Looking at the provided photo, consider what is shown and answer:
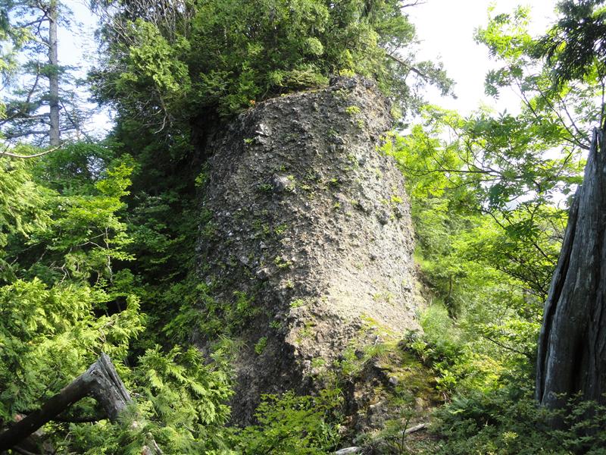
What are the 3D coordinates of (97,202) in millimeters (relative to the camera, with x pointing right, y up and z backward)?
(-4351, 537, -8156)

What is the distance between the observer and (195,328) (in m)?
7.94

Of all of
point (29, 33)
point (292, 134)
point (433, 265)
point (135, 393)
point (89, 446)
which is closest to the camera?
point (89, 446)

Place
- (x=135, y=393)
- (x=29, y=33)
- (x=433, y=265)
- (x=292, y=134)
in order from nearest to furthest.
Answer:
(x=135, y=393)
(x=29, y=33)
(x=292, y=134)
(x=433, y=265)

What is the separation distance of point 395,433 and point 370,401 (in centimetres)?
121

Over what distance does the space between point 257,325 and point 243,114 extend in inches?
224

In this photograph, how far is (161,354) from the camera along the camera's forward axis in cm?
375

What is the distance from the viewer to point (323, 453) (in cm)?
375

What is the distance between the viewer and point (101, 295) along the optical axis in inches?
303

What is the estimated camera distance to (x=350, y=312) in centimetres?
691

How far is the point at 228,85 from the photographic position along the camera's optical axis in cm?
1045

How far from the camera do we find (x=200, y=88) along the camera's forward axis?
34.2ft

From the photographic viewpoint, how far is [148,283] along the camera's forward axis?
921 cm

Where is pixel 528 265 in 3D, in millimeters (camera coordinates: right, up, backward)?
(3418, -569, -5848)

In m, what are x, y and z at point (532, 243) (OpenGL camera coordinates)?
(3.27, -0.23, -5.48)

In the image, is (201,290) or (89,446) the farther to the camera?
(201,290)

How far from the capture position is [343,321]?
22.1 feet

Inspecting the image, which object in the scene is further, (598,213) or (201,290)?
(201,290)

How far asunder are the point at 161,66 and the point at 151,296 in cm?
564

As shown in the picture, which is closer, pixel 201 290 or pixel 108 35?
pixel 201 290

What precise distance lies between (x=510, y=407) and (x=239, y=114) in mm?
8972

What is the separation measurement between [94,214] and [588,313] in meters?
8.42

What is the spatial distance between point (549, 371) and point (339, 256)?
186 inches
